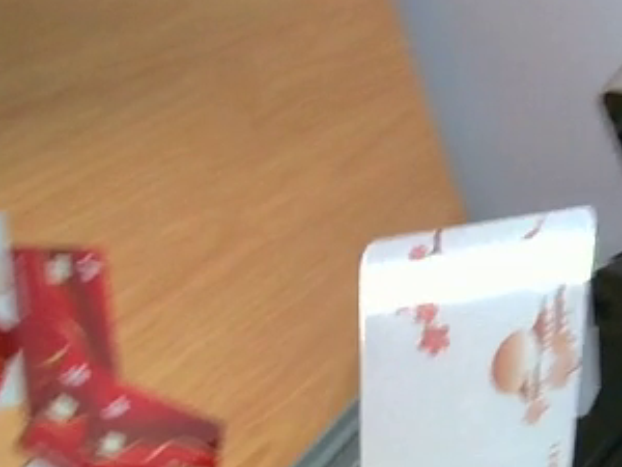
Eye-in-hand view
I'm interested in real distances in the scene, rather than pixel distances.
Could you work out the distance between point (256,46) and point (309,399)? 236 millimeters
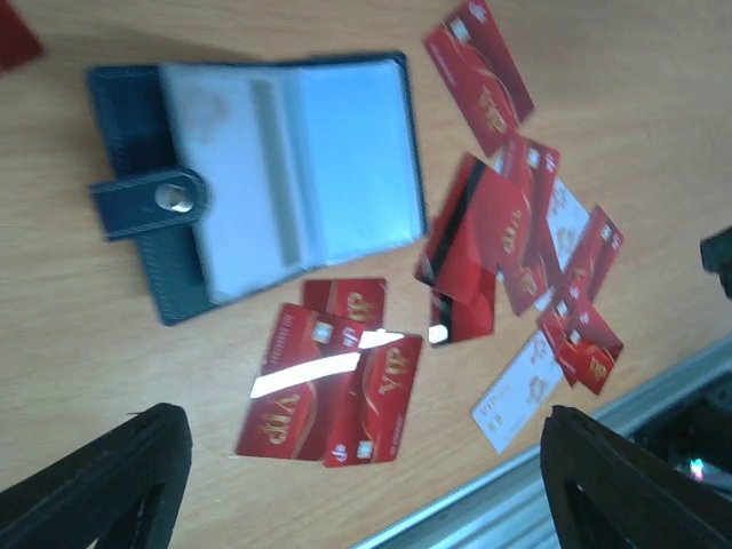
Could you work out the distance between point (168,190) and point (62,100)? 63 millimeters
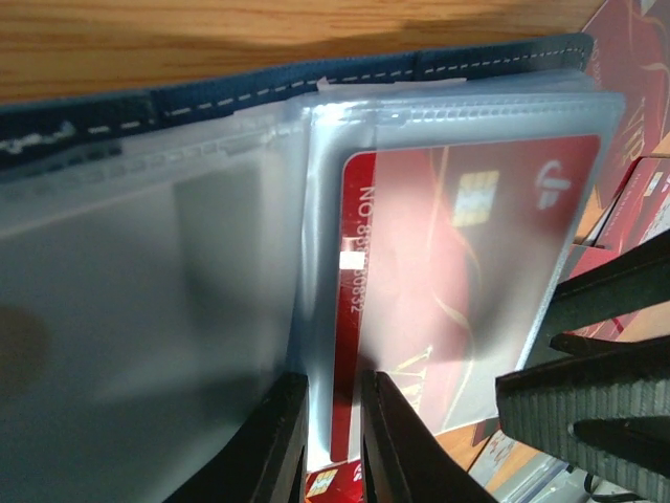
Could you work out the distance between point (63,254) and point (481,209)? 70 millimeters
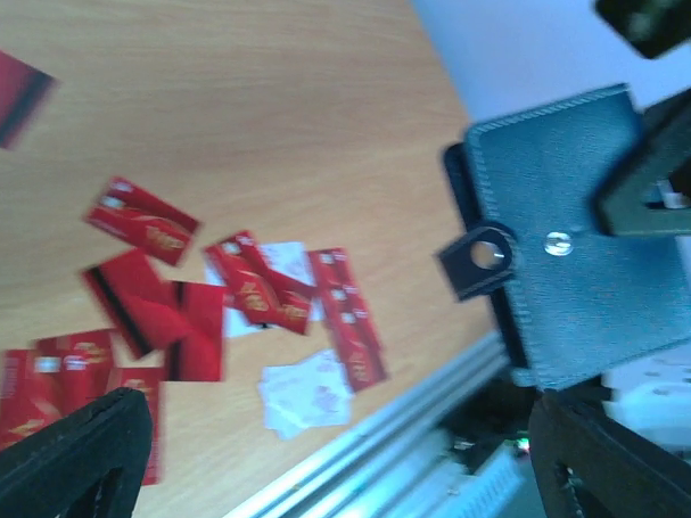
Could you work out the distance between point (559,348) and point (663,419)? 325 millimeters
